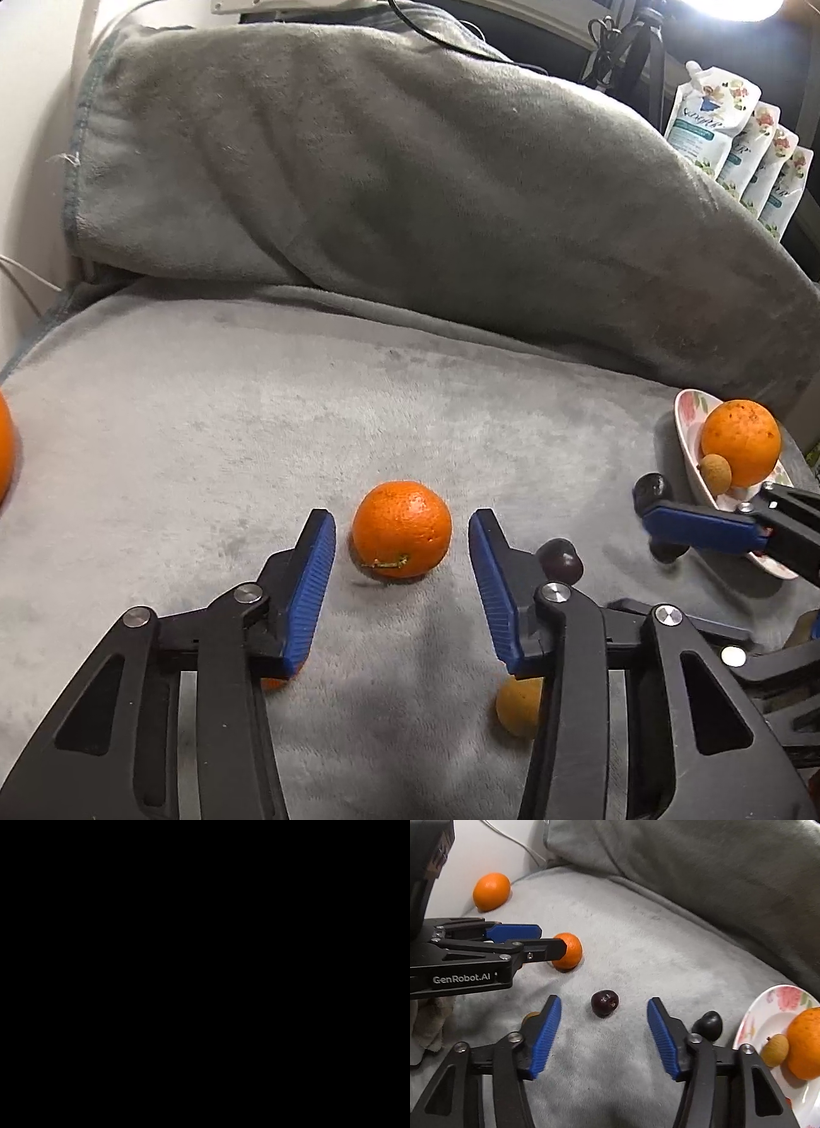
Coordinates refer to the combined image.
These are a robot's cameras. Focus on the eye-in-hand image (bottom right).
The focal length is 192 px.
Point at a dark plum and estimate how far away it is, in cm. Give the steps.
Position in the image: (604, 1002)
Edge pixels: (593, 1012), (615, 992)
Size in the image = sqrt((615 - 593)^2 + (1012 - 992)^2) = 30 px
True size: about 2.5 cm
Distance = focal length * true size / size in the image = 192 * 2.5 / 30 = 16.0 cm
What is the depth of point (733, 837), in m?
0.141
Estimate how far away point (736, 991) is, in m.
0.162
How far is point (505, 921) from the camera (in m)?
0.264
